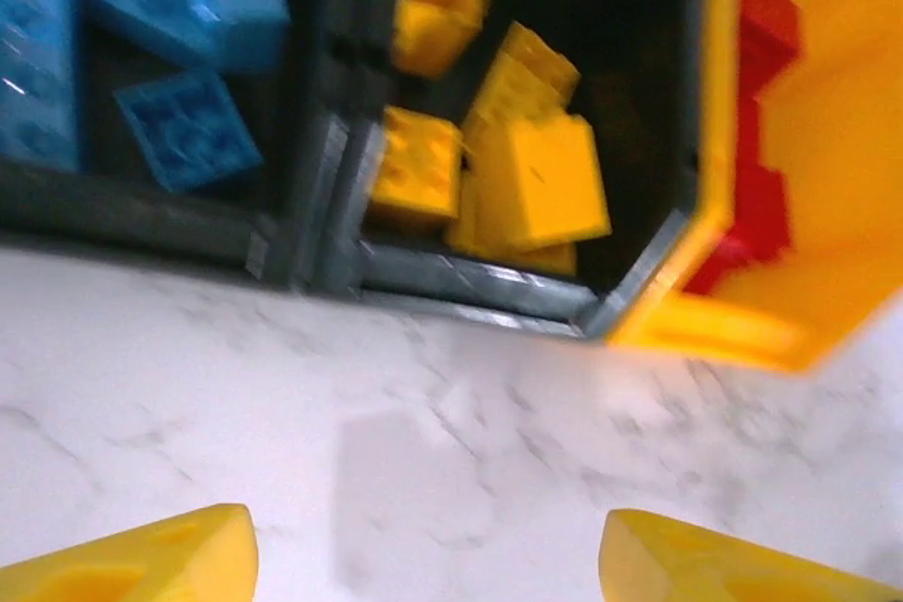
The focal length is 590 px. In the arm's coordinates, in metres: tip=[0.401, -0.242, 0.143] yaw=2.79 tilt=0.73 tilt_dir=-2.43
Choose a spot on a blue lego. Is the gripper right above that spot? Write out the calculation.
Blue lego: at (12, 48)
Spot straight below the gripper: (289, 470)
Error right in the picture ≈ -0.087 m
Error up in the picture ≈ 0.122 m
Picture right, in the arm's axes = (cos(yaw), sin(yaw)) = (cos(2.79), sin(2.79)) = (-0.939, 0.344)
Picture up, in the arm's axes = (-sin(yaw), cos(yaw)) = (-0.344, -0.939)
Move = error right × picture right + error up × picture up = -0.087 × (-0.939, 0.344) + 0.122 × (-0.344, -0.939) = (0.040, -0.144) m
Target = tip + move = (0.401, -0.242) + (0.040, -0.144) = (0.441, -0.386) m
Length of the move = √(0.040² + (-0.144)²) = 0.149 m
Lined up (within 0.02 m)? 0.149 ≥ 0.02, so no
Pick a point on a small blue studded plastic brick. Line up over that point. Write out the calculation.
Small blue studded plastic brick: at (184, 120)
Spot straight below the gripper: (289, 470)
Error right in the picture ≈ -0.042 m
Error up in the picture ≈ 0.115 m
Picture right, in the arm's axes = (cos(yaw), sin(yaw)) = (cos(2.79), sin(2.79)) = (-0.939, 0.344)
Picture up, in the arm's axes = (-sin(yaw), cos(yaw)) = (-0.344, -0.939)
Move = error right × picture right + error up × picture up = -0.042 × (-0.939, 0.344) + 0.115 × (-0.344, -0.939) = (0.000, -0.122) m
Target = tip + move = (0.401, -0.242) + (0.000, -0.122) = (0.401, -0.364) m
Length of the move = √(0.000² + (-0.122)²) = 0.122 m
Already lined up (within 0.02 m)? 0.122 ≥ 0.02, so no
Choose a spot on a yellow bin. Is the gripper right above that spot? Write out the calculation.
Yellow bin: at (832, 112)
Spot straight below the gripper: (289, 470)
Error right in the picture ≈ 0.224 m
Error up in the picture ≈ 0.157 m
Picture right, in the arm's axes = (cos(yaw), sin(yaw)) = (cos(2.79), sin(2.79)) = (-0.939, 0.344)
Picture up, in the arm's axes = (-sin(yaw), cos(yaw)) = (-0.344, -0.939)
Move = error right × picture right + error up × picture up = 0.224 × (-0.939, 0.344) + 0.157 × (-0.344, -0.939) = (-0.264, -0.070) m
Target = tip + move = (0.401, -0.242) + (-0.264, -0.070) = (0.137, -0.312) m
Length of the move = √((-0.264)² + (-0.070)²) = 0.273 m
Lined up (within 0.02 m)? 0.273 ≥ 0.02, so no
